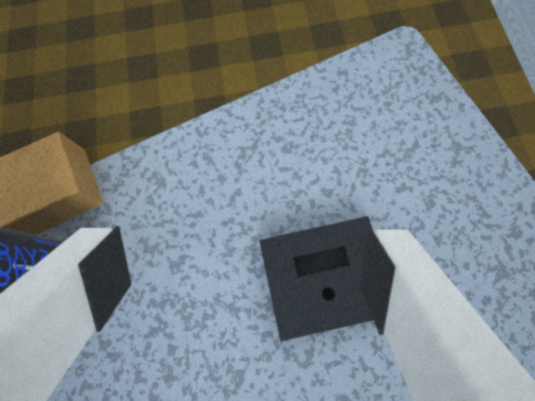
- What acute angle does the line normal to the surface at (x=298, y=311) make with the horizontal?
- approximately 90°
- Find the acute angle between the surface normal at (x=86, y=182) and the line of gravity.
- approximately 90°
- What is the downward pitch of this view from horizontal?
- approximately 74°
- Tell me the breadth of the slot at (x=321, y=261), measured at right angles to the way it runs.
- approximately 0.013 meters
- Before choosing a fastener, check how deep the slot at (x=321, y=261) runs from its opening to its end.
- approximately 0.008 meters
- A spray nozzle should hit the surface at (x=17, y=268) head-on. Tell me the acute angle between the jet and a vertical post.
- approximately 90°
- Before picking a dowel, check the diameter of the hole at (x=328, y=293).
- approximately 0.009 meters
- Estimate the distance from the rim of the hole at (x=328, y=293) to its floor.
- approximately 0.010 meters
